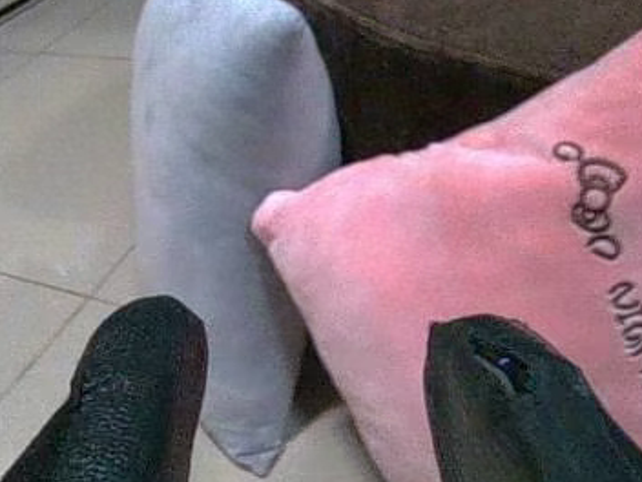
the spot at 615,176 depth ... 14.5 inches.
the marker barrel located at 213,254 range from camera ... Not in the image.
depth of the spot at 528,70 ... 17.4 inches.
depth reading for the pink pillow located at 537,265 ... 15.1 inches.
